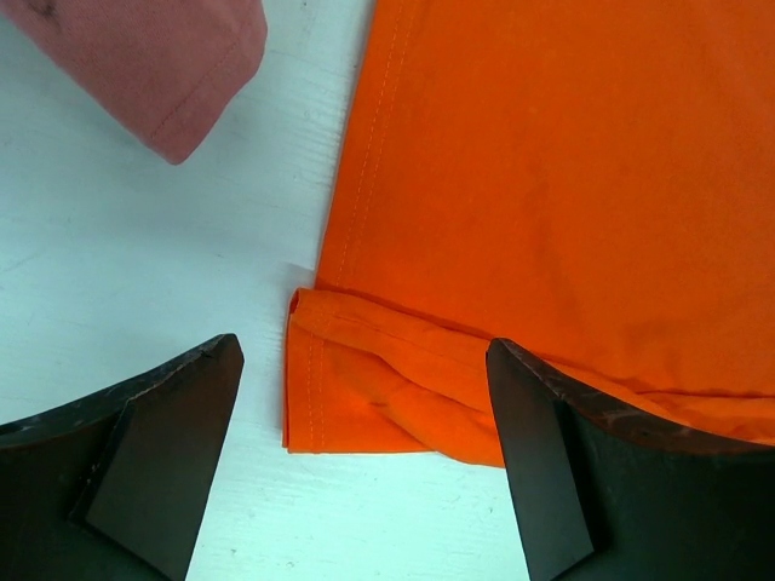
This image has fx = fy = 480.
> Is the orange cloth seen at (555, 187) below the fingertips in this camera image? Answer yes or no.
no
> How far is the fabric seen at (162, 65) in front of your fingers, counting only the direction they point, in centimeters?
6 cm
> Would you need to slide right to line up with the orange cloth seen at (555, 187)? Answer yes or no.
yes
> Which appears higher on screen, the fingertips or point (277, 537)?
the fingertips
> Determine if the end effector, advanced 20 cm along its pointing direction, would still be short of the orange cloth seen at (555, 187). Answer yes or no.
no
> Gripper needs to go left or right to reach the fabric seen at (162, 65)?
left
